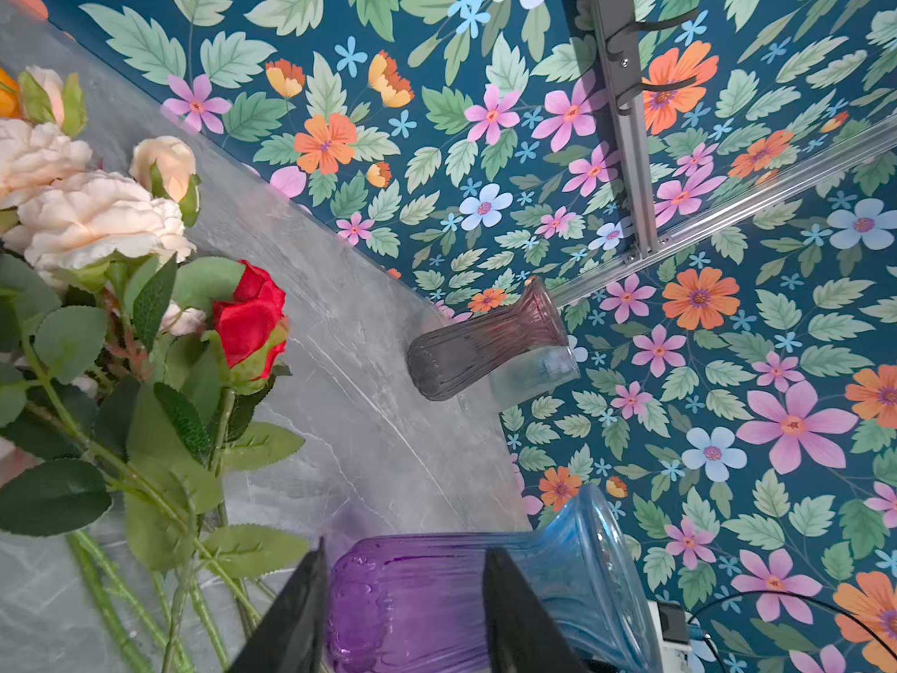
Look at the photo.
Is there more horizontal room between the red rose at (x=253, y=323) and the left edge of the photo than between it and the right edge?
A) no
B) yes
A
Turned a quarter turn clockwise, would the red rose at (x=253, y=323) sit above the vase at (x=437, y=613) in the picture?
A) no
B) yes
B
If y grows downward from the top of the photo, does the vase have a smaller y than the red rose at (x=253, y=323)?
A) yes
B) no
B
